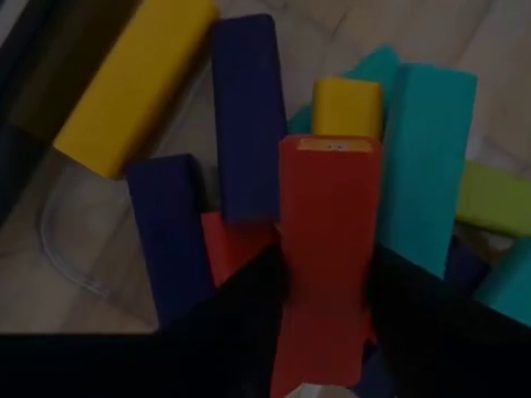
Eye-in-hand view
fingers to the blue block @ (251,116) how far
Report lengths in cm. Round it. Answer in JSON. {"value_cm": 5}
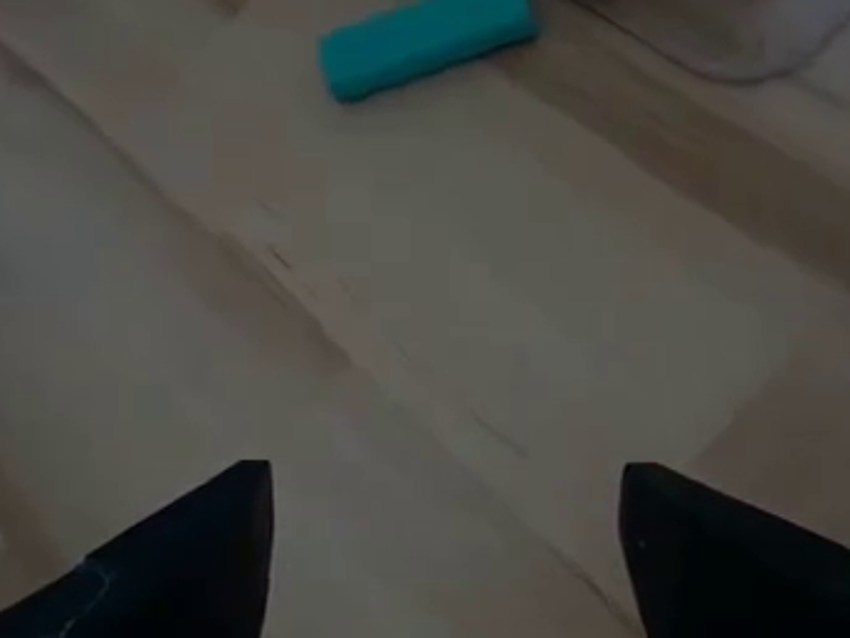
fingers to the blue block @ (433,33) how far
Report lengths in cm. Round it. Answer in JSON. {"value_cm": 21}
